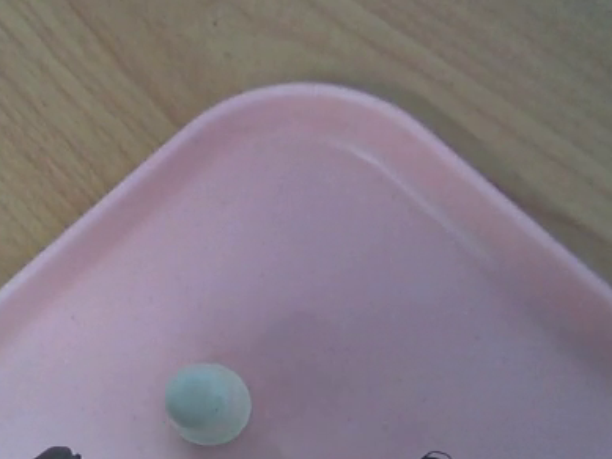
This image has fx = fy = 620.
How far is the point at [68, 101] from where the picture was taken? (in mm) 143 millimetres
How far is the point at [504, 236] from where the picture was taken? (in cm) 12.7 centimetres
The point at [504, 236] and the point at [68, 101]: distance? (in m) 0.102 metres
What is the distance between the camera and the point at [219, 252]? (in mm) 130 millimetres
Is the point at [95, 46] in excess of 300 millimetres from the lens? no
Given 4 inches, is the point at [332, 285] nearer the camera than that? no
